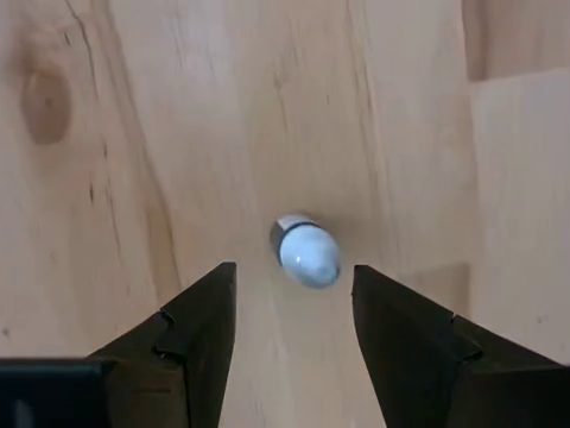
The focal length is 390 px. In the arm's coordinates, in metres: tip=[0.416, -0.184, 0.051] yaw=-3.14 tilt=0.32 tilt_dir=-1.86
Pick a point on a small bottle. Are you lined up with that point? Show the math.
Small bottle: at (306, 250)
Spot straight below the gripper: (302, 284)
Gap right in the image: about 0.001 m
Gap up in the image: about 0.009 m
Image right, in the arm's axes = (cos(yaw), sin(yaw)) = (cos(-3.14), sin(-3.14)) = (-1.000, -0.002)
Image up, in the arm's axes = (-sin(yaw), cos(yaw)) = (0.002, -1.000)
Move = gap right * image right + gap up * image up = 0.001 * (-1.000, -0.002) + 0.009 * (0.002, -1.000) = (-0.001, -0.009) m
Target = tip + move = (0.416, -0.184) + (-0.001, -0.009) = (0.415, -0.193) m
Distance to move = sqrt((-0.001)^2 + (-0.009)^2) = 0.009 m
Lined up (within 0.02 m)? 0.009 < 0.02, so yes
